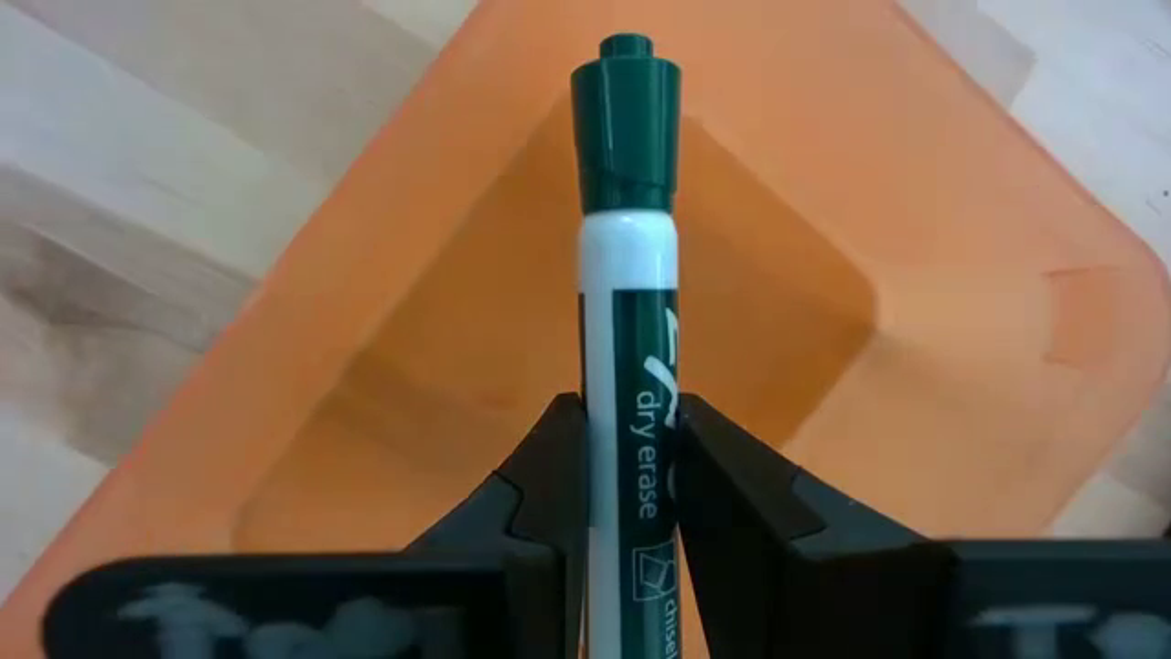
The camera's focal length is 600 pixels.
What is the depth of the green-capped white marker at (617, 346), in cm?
9.5
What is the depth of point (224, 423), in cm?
15.0
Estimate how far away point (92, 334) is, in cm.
14.5
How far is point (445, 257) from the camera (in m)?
0.15
